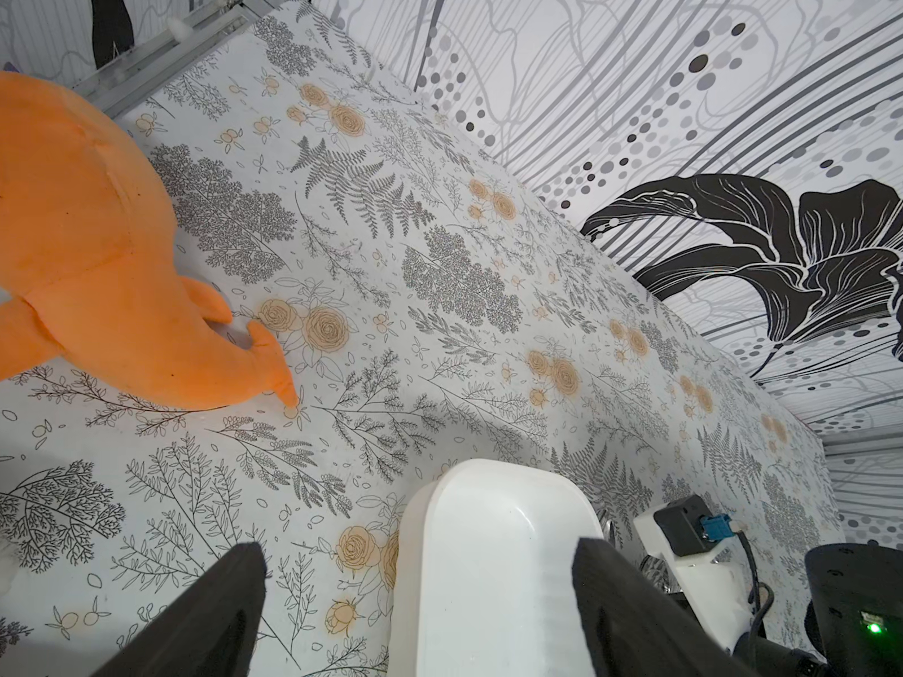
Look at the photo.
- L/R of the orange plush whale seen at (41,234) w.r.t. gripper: left
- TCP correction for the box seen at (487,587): right 6.0 cm, down 21.9 cm
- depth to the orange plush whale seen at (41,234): 18.5 cm
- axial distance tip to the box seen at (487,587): 13.0 cm
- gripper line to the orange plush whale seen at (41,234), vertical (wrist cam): up 4.8 cm
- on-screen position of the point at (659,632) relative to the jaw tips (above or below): below
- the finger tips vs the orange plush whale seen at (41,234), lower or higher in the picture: lower
